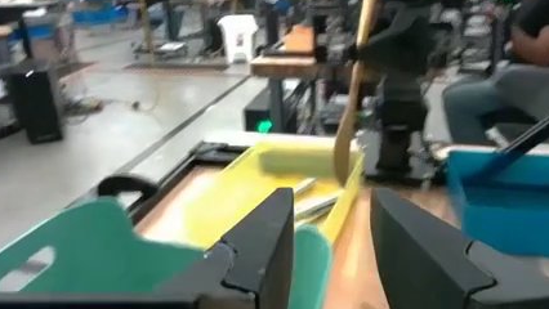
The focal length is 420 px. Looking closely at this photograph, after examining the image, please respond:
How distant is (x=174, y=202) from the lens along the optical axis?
0.666m

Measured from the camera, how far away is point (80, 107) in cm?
377.9

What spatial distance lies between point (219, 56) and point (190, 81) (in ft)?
2.790

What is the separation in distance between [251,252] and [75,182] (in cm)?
281.0

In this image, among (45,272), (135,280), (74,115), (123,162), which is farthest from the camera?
(74,115)

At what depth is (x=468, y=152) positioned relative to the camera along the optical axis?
64.5cm

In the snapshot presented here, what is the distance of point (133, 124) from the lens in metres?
3.514

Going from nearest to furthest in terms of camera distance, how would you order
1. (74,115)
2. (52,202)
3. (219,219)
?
1. (219,219)
2. (52,202)
3. (74,115)

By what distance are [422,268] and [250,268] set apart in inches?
1.24

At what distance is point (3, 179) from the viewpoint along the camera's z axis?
105.46 inches

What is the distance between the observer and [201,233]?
531 millimetres

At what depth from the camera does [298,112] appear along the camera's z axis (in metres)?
2.396

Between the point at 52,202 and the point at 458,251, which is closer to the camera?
the point at 458,251

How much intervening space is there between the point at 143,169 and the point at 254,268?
2771 millimetres

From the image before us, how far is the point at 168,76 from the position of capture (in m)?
4.995

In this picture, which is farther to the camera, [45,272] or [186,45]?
[186,45]

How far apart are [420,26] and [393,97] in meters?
0.299

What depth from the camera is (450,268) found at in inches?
2.55

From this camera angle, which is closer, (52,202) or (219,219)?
(219,219)

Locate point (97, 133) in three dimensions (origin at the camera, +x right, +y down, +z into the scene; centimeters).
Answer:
(-139.2, -17.1, 336.3)

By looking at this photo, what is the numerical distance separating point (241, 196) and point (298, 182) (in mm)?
111

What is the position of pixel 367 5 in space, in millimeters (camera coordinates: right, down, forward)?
(80, -127, 346)

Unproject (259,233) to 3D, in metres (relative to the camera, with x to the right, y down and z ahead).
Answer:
(-0.003, 0.014, 0.077)
